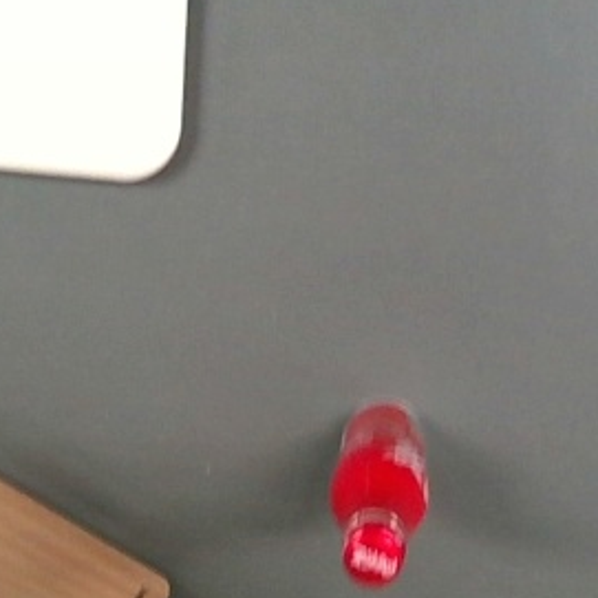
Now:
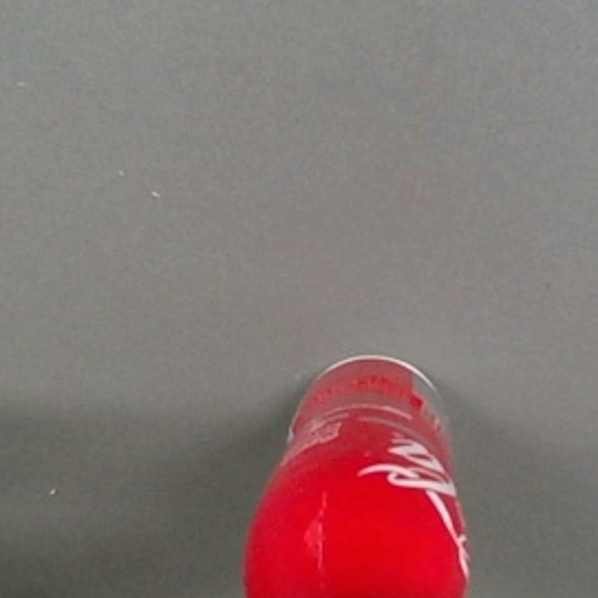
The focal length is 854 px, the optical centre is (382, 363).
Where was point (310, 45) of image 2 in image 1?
[359, 239]
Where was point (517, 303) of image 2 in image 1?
[464, 376]
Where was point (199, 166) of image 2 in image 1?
[298, 299]
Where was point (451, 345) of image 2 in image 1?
[428, 397]
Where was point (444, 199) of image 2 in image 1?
[426, 320]
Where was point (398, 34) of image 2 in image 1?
[405, 235]
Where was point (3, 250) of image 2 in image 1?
[191, 338]
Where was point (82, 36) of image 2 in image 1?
[242, 231]
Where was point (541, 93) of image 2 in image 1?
[479, 268]
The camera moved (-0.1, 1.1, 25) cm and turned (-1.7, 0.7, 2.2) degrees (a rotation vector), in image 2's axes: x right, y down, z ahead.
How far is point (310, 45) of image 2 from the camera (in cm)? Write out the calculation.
Match in image 1: (359, 239)
Lens distortion: small
With the camera's turn undone = (359, 239) rotated by (1.7, -0.7, -2.2) degrees = (343, 214)
Disparity in y = 214 - 45 = 169 px
Pixels from centre = 214 - 363 = -149 px
Depth = (focal length * move down - pixels from centre * move ahead) / disparity = (854 * 1.1 - (-149) * 25) / 169 = (939.4 - (-3725)) / 169 = 4664.4 / 169 = 27.6 cm
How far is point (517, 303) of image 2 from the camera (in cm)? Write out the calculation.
Match in image 1: (464, 376)
Lens distortion: small
With the camera's turn undone = (464, 376) rotated by (1.7, -0.7, -2.2) degrees = (453, 348)
Disparity in x = 453 - 517 = -64 px
Pixels from centre = 453 - 382 = 71 px
Depth = (focal length * move right - pixels from centre * move ahead) / disparity = (854 * (-0.1) - 71 * 25) / (-64) = (-85.4 - 1775) / (-64) = -1860.4 / (-64) = 29.1 cm
